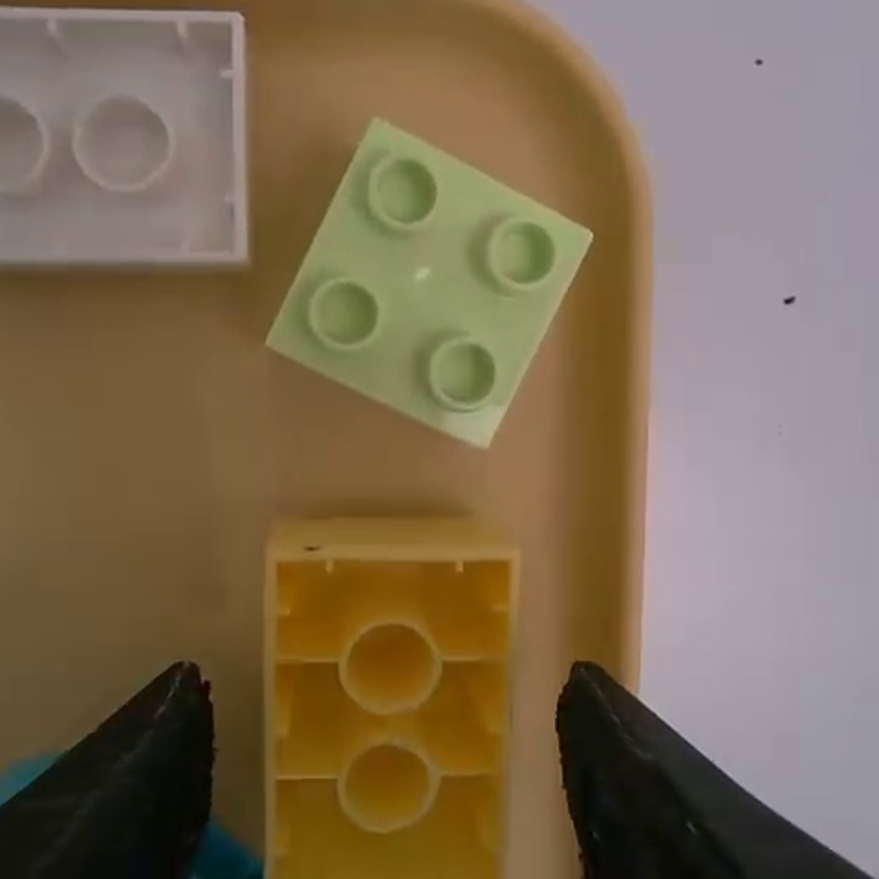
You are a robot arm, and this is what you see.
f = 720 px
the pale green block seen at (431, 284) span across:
3.2 cm
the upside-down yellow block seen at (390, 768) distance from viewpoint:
9.5 cm
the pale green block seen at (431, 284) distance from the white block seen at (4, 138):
6.0 cm
